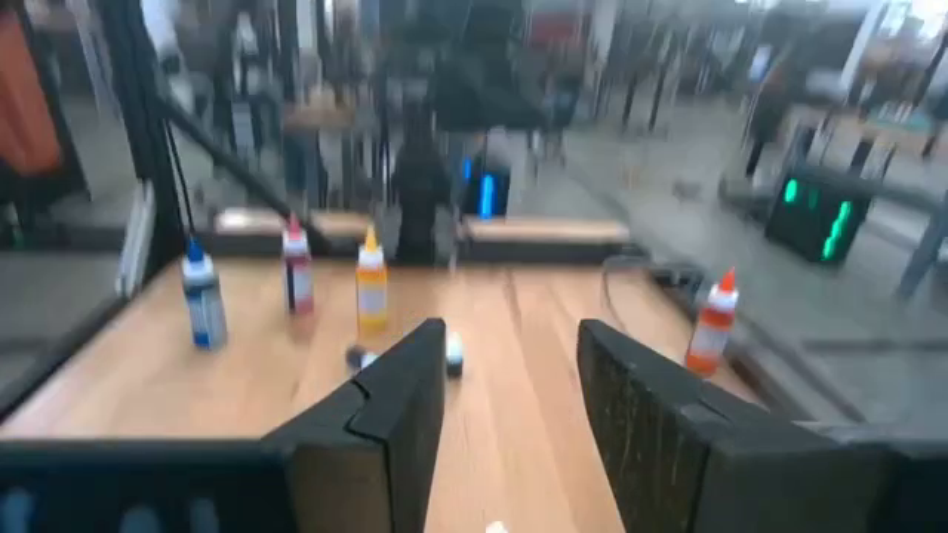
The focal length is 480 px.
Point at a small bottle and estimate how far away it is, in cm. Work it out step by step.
Position in the image: (202, 283)
Edge pixels: (193, 240), (211, 348)
Span in pixels = √((211 - 193)² + (348 - 240)²) = 109 px
True span ≈ 11.7 cm
Depth = focal length × true span / span in pixels = 480 × 11.7 / 109 = 51.5 cm
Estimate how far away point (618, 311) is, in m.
0.634
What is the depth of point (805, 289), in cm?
260.2
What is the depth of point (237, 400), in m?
0.438
